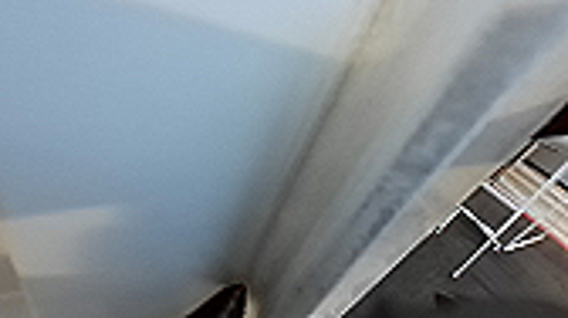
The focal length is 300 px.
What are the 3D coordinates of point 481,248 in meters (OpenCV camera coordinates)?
(1.137, 0.457, 1.700)

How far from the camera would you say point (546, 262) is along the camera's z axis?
180.2cm

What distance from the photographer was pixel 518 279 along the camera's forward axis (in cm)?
162.4

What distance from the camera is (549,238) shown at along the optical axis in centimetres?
201.1

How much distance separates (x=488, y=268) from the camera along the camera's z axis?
1.614 m

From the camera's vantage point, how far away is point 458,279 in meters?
1.494

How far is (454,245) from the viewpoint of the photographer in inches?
66.06

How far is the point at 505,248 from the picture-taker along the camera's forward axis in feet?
5.815

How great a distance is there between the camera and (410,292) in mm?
1350

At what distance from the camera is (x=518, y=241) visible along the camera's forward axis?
6.149ft
